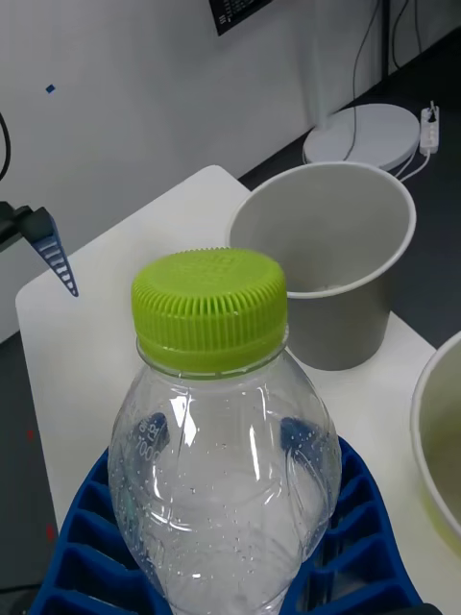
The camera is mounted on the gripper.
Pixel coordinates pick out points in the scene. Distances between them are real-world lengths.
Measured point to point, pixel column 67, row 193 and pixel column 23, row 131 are 1.0 ft apart.
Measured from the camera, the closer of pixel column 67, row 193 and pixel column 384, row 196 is pixel column 384, row 196.
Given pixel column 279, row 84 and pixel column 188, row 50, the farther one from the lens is pixel column 279, row 84.
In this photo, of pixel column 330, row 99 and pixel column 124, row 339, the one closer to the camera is pixel column 124, row 339.
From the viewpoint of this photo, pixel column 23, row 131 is 4.6 ft away.
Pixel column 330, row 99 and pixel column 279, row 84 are 1.3 ft apart.
